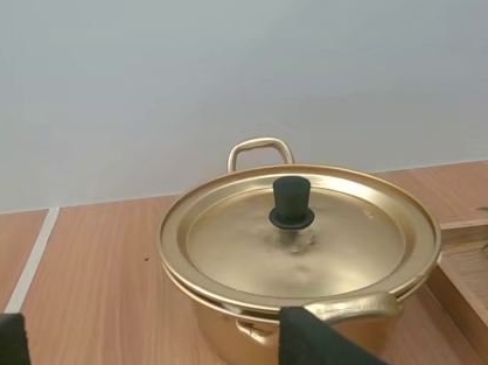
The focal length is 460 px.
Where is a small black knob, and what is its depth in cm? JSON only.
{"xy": [290, 216], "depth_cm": 27.7}
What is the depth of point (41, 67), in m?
0.42
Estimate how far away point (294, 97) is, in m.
0.45
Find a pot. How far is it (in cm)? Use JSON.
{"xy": [332, 240], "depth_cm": 26.7}
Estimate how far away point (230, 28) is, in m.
0.41
